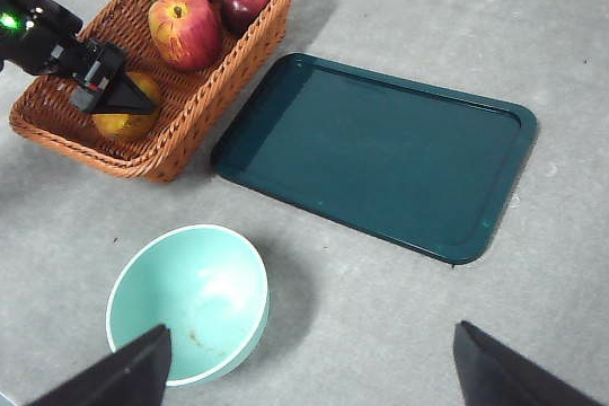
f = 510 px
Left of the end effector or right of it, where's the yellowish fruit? left
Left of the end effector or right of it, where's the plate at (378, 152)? right
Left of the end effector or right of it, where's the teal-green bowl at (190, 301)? left
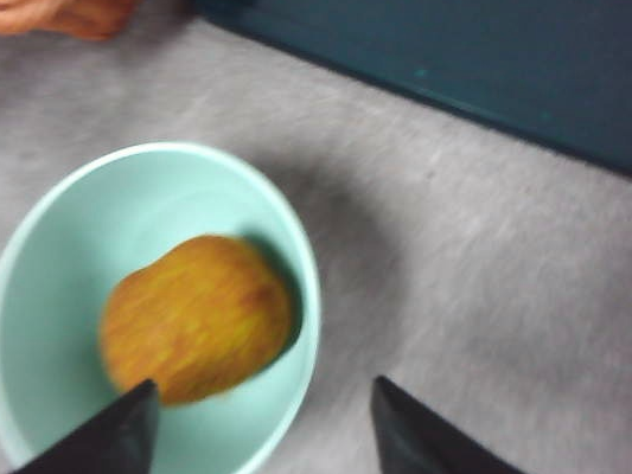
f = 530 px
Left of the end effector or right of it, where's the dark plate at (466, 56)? right
